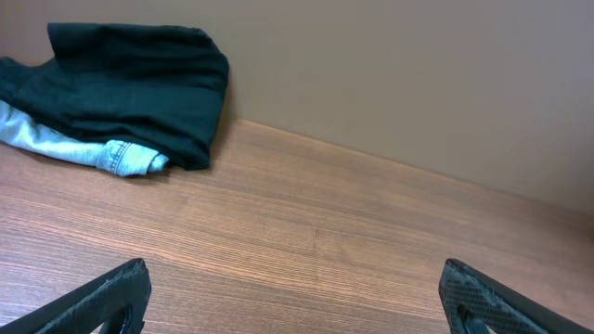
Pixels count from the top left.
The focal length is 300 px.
Prompt: How far off is pixel x=267, y=173 from whoever took this picture? I need it in inches.
Response: 18.2 inches

Prompt: pixel x=225, y=201 further from lens than pixel x=476, y=197
Yes or no?
Response: no

Prompt: Quick one: depth of pixel x=308, y=315? I need it in inches.
Response: 11.0 inches

Prompt: From the camera, how far is pixel x=508, y=143? I need it in inches.
Response: 24.5 inches

